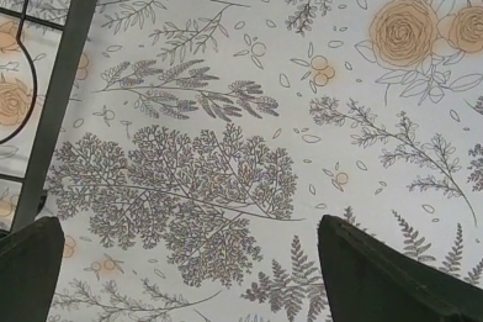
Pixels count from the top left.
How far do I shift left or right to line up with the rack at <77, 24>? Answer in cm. left: 5.5
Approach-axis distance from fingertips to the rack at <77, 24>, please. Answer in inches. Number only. 4.7
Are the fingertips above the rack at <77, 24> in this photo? no
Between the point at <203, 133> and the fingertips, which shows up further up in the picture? the point at <203, 133>
